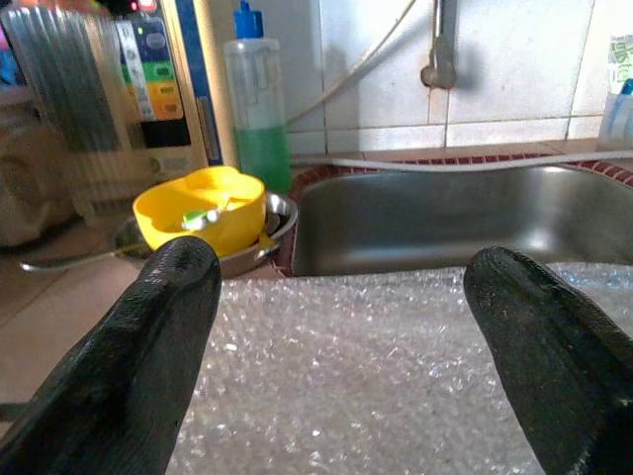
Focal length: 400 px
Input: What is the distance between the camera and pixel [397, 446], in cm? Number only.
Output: 16.5
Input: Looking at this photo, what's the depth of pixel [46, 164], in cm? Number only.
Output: 39.0
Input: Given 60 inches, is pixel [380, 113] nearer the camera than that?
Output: Yep
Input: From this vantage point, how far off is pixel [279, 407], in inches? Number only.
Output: 7.3
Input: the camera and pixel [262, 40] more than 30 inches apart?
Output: Nope
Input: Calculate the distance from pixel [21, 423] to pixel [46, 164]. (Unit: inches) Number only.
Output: 16.5
